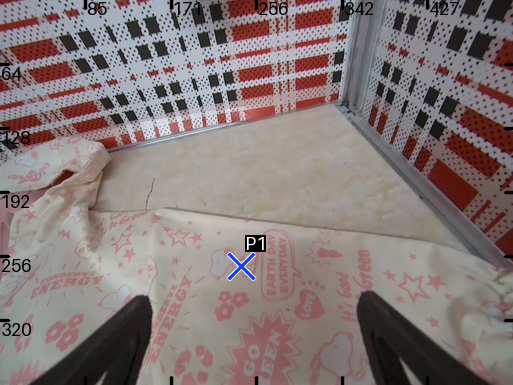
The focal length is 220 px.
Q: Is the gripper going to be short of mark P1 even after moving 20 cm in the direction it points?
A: no
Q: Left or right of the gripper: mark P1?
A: left
